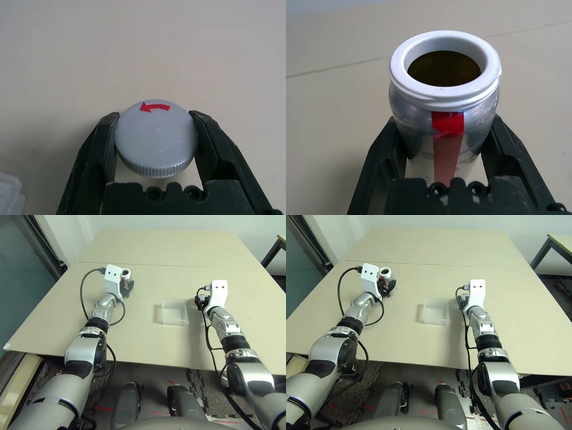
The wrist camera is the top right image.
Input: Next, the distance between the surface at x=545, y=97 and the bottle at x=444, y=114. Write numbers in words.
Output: twenty-one centimetres
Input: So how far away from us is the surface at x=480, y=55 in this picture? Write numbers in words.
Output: eight centimetres
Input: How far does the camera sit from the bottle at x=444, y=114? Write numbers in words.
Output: seven centimetres
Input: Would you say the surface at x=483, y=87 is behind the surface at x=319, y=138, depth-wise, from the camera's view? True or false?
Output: false
